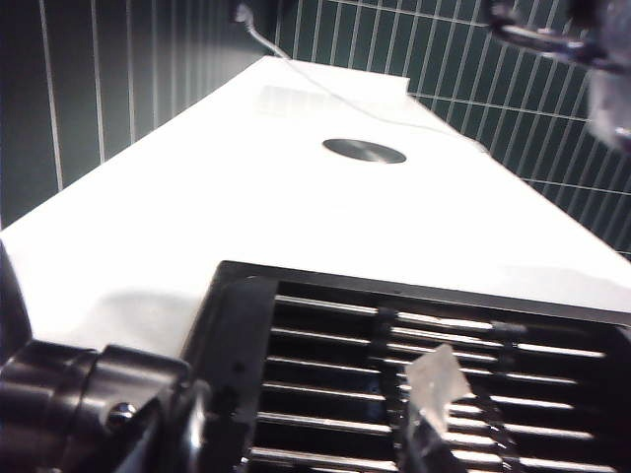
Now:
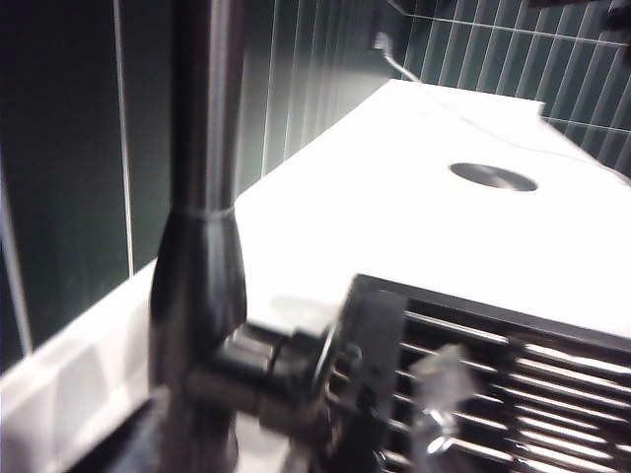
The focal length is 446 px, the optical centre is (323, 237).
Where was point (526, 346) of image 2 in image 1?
[397, 314]
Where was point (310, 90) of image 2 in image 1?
[156, 61]
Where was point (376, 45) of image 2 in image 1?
[237, 18]
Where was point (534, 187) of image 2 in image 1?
[403, 159]
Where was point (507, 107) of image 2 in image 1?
[376, 84]
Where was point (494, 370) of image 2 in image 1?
[369, 342]
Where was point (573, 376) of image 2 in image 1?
[444, 338]
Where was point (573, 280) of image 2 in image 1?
[439, 244]
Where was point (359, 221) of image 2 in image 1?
[227, 204]
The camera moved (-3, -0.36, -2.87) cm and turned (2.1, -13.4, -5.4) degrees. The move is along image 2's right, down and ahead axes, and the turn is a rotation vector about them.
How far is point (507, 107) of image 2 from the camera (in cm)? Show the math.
Same point in image 1: (376, 84)
Lens distortion: small
With the camera's turn undone = (376, 84) rotated by (-2.1, 13.4, 5.4) degrees = (500, 104)
Parallax in x = 500 - 507 = -7 px, too small to triangulate
Depth: about 169.9 cm
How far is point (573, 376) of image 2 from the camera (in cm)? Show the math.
Same point in image 1: (444, 338)
Lens distortion: small
With the camera's turn undone = (444, 338) rotated by (-2.1, 13.4, 5.4) degrees = (555, 383)
Parallax in x = 555 - 573 = -18 px
Pixels from centre = 555 - 323 = 232 px
Depth = (focal length * move right - pixels from centre * move ahead) / parallax = (446 * (-3) - 232 * (-2.87)) / (-18) = (-1338 - (-665.84)) / (-18) = -672.16 / (-18) = 37.3 cm
